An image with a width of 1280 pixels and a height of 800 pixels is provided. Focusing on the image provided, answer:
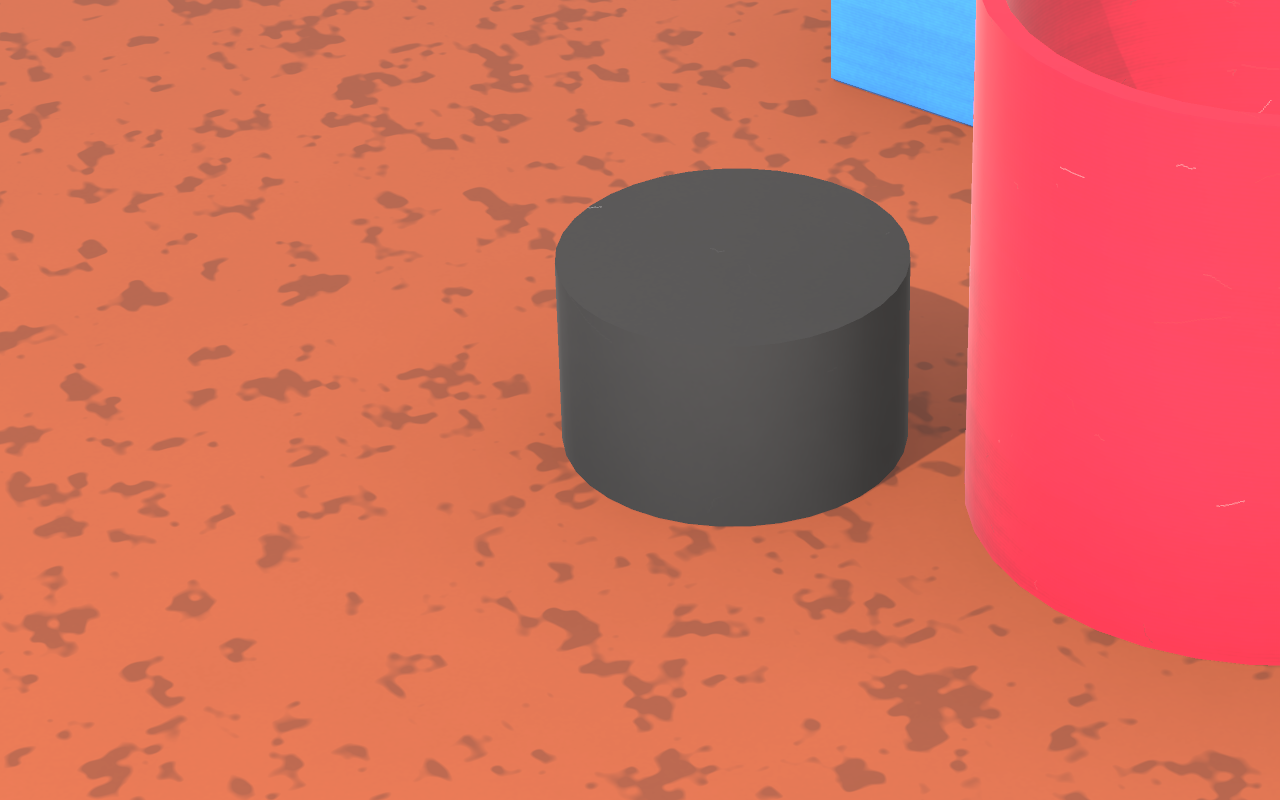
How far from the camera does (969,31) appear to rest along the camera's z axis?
62.1 centimetres

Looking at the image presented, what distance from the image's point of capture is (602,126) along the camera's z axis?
63.4 cm

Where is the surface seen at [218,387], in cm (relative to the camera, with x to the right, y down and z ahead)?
(-6.3, -0.2, 56.7)

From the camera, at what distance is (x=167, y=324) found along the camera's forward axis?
0.583 meters

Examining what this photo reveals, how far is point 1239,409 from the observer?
18.97 inches

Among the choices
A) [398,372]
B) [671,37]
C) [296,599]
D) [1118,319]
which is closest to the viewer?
[1118,319]

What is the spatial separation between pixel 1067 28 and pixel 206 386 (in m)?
0.139

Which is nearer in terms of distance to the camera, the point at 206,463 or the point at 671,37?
the point at 206,463

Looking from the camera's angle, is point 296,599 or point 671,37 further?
point 671,37

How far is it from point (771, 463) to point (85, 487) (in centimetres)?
9.9

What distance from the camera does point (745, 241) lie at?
54.1 centimetres

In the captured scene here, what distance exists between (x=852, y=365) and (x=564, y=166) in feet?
0.364

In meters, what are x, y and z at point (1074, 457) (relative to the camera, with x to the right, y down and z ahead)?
(0.057, 0.008, 0.499)

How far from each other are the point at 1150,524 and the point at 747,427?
0.197 feet

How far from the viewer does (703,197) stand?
0.552 metres

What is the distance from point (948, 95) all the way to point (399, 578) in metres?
0.155

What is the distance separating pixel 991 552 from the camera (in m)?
0.524

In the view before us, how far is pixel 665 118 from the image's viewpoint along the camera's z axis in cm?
63.6

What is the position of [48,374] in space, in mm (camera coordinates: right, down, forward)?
(-89, -4, 572)

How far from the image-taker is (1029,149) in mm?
484

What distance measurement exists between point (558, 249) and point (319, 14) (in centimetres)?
14.7

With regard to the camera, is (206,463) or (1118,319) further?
(206,463)

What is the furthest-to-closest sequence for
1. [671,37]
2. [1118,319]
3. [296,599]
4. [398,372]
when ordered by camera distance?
[671,37], [398,372], [296,599], [1118,319]
